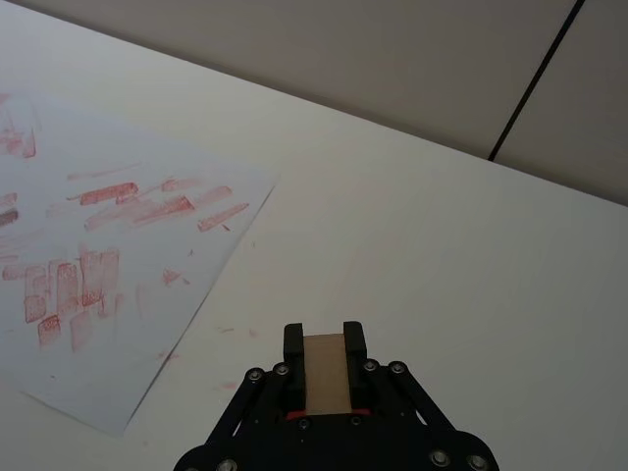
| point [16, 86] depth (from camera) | 14.0 inches |
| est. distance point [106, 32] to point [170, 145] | 8.6 inches |
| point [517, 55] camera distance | 10.1 inches |
